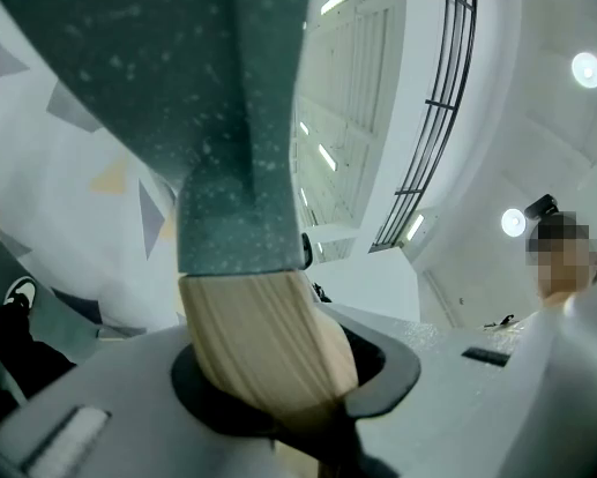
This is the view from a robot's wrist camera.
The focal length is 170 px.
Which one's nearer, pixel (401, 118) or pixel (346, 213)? pixel (401, 118)
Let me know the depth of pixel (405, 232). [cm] 374
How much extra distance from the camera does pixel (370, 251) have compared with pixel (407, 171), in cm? 136
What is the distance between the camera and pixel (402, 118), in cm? 154
